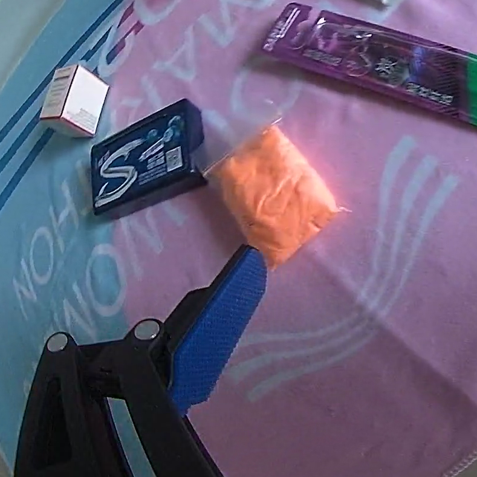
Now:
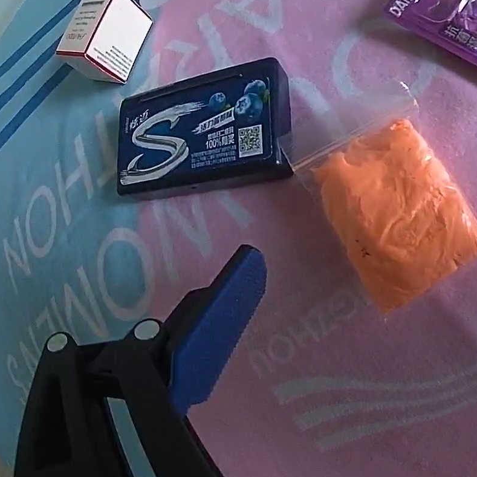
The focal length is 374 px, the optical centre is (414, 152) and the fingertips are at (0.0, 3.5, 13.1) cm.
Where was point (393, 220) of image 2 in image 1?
[264, 197]
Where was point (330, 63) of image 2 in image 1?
[230, 96]
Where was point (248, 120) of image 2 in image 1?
[171, 145]
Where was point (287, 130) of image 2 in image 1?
[197, 147]
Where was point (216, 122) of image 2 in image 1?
[152, 150]
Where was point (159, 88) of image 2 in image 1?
[115, 134]
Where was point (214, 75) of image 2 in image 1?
[149, 117]
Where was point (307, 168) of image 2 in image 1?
[212, 172]
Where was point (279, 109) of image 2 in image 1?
[191, 133]
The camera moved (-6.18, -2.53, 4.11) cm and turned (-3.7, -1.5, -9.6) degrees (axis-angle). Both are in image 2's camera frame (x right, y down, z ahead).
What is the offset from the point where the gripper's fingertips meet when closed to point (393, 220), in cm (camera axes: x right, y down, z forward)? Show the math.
In image 1: (264, 197)
Lens distortion: too large to triangulate
Depth by eye ~ 13.1 cm
Right of the camera = (x - centre x) * depth / focal length = (393 - 414) * 13.1 / 374 = -0.7 cm
Down from the camera = (y - centre y) * depth / focal length = (220 - 152) * 13.1 / 374 = 2.4 cm
Offset = (right, down, depth) - fingertips = (-0.7, 2.4, 13.1) - (0.0, 3.5, 13.1) = (-0.7, -1.1, 0.0) cm
Between the fingers? yes
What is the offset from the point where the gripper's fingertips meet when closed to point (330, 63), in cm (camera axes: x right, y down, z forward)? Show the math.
In image 1: (230, 96)
Lens distortion: too large to triangulate
Depth by eye ~ 16.9 cm
Right of the camera = (x - centre x) * depth / focal length = (330 - 414) * 16.9 / 374 = -3.8 cm
Down from the camera = (y - centre y) * depth / focal length = (63 - 152) * 16.9 / 374 = -4.0 cm
Offset = (right, down, depth) - fingertips = (-3.8, -4.0, 16.9) - (0.0, 3.5, 13.1) = (-3.8, -7.5, 3.8) cm
Between the fingers? no
